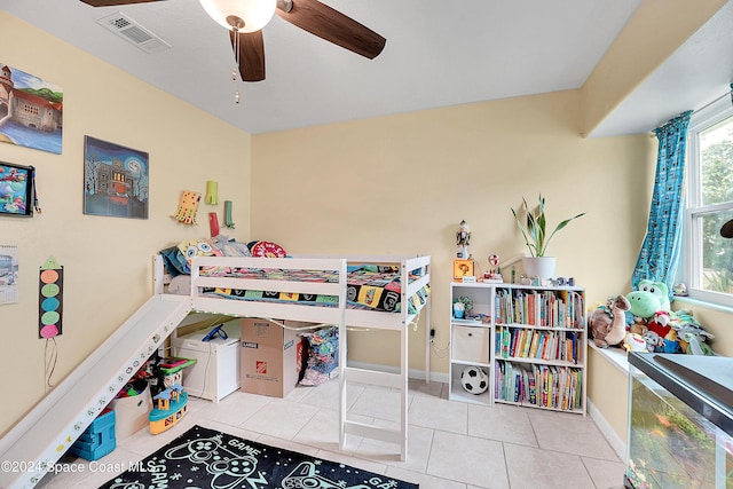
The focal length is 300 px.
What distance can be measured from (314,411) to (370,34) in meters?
2.37

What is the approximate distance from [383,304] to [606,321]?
1677 mm

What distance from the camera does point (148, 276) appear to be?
94.5 inches

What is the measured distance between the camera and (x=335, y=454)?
179 cm

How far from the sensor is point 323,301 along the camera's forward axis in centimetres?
190

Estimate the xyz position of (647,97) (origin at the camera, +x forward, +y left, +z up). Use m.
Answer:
(1.78, -1.68, 0.87)

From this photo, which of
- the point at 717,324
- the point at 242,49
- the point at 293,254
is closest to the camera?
the point at 242,49

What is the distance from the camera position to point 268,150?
132 inches

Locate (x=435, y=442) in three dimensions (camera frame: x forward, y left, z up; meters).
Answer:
(1.90, -0.44, -1.26)

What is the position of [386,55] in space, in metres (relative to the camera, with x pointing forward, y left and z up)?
(2.00, -0.13, 1.27)

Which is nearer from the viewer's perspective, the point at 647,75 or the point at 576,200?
the point at 647,75

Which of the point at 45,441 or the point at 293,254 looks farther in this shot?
the point at 293,254

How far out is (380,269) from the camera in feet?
8.86

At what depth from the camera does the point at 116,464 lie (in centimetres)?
170

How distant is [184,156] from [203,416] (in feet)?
7.01

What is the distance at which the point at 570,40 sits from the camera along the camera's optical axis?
185 cm

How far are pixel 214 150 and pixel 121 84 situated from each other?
864mm

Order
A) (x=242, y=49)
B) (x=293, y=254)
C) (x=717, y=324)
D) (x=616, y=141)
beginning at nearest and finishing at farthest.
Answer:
(x=242, y=49) → (x=717, y=324) → (x=616, y=141) → (x=293, y=254)

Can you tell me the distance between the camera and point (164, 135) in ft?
8.19

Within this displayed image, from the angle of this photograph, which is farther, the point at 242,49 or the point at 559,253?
the point at 559,253

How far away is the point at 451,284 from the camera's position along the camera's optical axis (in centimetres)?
244

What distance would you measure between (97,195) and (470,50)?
270 centimetres

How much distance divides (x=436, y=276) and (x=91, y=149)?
9.19ft
